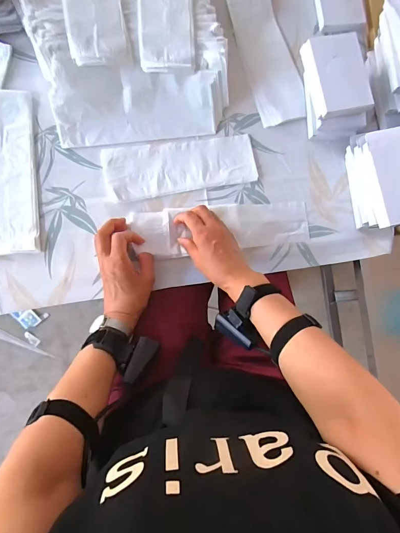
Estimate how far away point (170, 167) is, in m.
0.552
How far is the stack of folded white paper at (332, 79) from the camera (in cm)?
56.4
